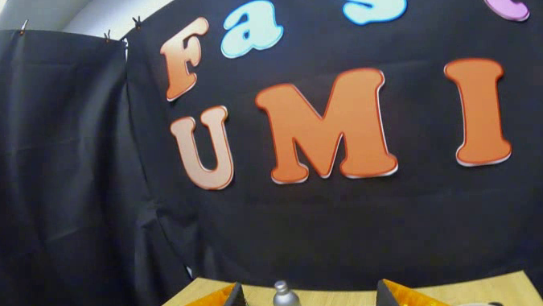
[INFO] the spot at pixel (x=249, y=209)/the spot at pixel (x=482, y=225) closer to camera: the spot at pixel (x=482, y=225)
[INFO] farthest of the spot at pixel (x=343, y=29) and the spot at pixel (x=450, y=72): the spot at pixel (x=343, y=29)
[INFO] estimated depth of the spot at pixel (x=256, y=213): 87.4 centimetres
